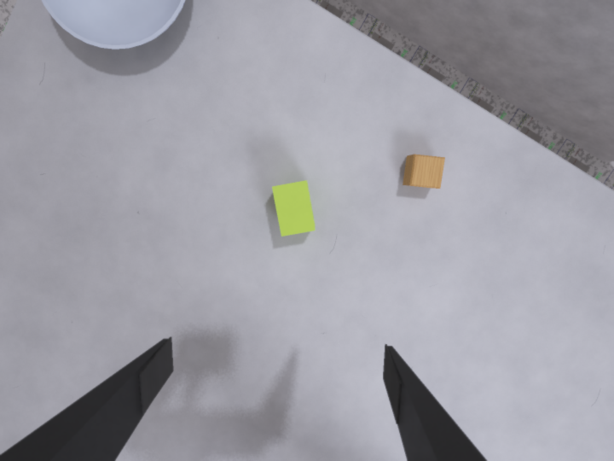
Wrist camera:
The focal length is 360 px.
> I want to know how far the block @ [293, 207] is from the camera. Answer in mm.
Approximately 314 millimetres
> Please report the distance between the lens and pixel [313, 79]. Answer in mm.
Approximately 343 millimetres
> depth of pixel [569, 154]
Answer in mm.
Approximately 1081 millimetres
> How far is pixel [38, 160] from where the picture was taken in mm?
Approximately 358 millimetres
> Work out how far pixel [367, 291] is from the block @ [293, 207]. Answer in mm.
Approximately 123 millimetres
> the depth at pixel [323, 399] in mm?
Approximately 389 millimetres
